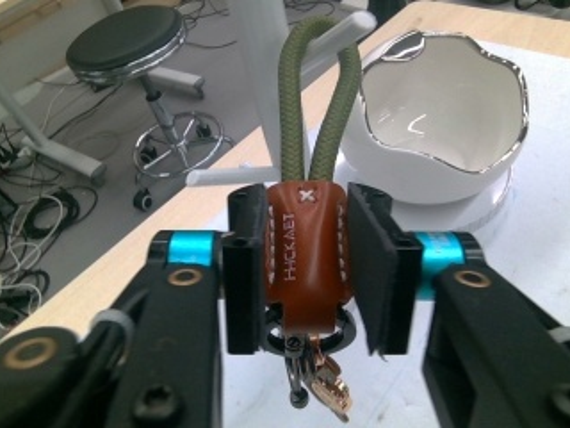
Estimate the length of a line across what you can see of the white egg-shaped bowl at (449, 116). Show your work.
True span ≈ 13.2 cm
Opposite edges: (417, 204), (460, 34)
Span in pixels = √((460 − 417)² + (204 − 34)²) = 175 px
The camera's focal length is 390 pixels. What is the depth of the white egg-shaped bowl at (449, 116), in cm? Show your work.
Distance = focal length × true span ÷ span in pixels = 390 × 13.2 ÷ 175 = 29.4 cm
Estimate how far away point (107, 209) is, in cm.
134.1
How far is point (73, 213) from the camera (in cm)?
135.5
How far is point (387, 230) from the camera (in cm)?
8.4
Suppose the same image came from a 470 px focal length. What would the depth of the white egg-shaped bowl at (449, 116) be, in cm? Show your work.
Distance = focal length × true span ÷ span in pixels = 470 × 13.2 ÷ 175 = 35.5 cm
